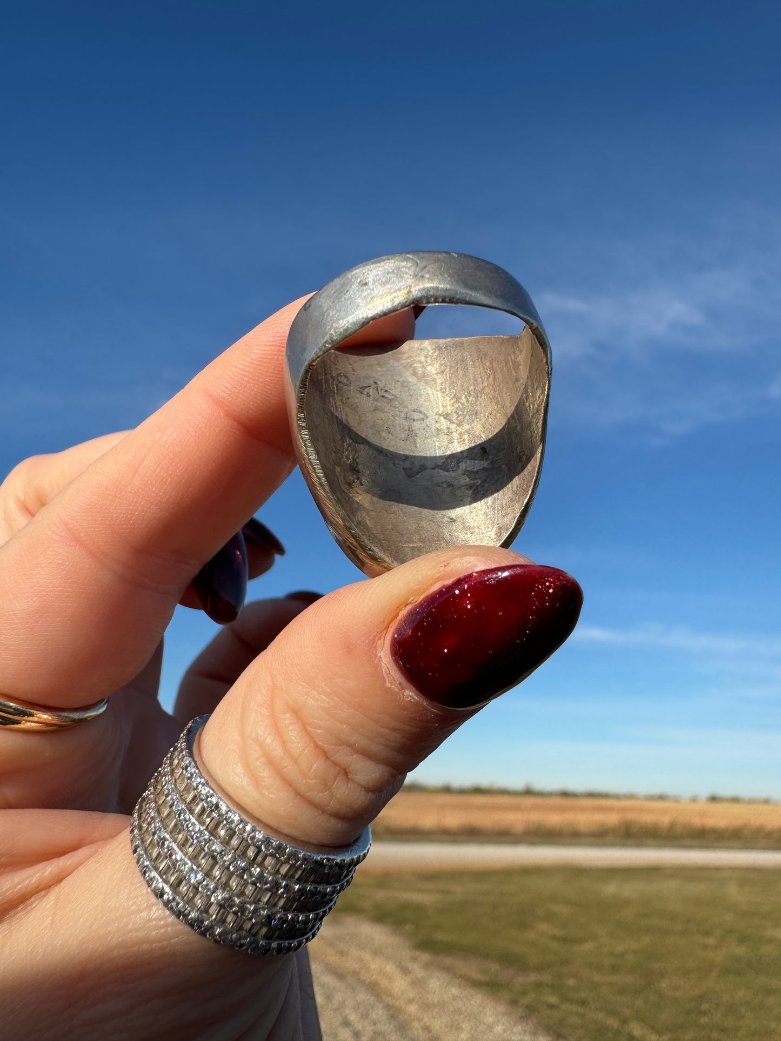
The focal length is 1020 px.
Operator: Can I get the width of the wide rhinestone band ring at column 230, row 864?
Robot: Probably around 11 mm.
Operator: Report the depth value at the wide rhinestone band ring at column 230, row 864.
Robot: Looks like 92 mm.
